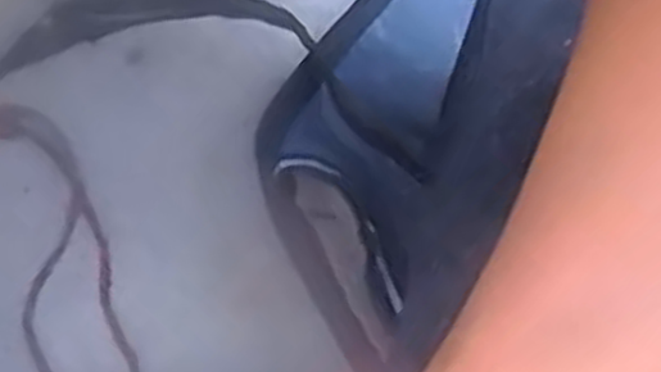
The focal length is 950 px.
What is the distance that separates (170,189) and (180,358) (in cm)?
10.2

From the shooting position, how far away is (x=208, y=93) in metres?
0.59

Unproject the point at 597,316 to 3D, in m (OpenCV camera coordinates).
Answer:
(0.060, 0.030, 0.221)

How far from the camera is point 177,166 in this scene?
0.57 m

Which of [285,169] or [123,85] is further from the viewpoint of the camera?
[123,85]

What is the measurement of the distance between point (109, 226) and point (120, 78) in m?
0.10

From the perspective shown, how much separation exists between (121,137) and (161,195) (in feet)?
0.14

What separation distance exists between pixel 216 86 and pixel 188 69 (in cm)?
2.1

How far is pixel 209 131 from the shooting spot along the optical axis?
0.58m

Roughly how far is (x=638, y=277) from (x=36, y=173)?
1.362 ft

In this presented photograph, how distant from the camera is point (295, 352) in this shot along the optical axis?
0.55m

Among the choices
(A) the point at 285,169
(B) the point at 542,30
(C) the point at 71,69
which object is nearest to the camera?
(B) the point at 542,30

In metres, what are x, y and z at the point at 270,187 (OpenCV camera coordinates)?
(-0.033, 0.001, 0.517)

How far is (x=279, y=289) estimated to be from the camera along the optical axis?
0.56m

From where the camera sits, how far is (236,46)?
59.5cm

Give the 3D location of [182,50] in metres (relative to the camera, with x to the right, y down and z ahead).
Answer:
(-0.093, -0.085, 0.592)

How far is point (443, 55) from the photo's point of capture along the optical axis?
0.59 metres

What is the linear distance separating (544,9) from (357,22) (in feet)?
0.43

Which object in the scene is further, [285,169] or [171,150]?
[171,150]

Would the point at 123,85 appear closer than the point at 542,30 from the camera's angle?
No

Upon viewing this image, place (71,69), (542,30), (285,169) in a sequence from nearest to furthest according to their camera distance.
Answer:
1. (542,30)
2. (285,169)
3. (71,69)

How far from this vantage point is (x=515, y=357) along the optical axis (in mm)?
225

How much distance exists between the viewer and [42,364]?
0.53 meters
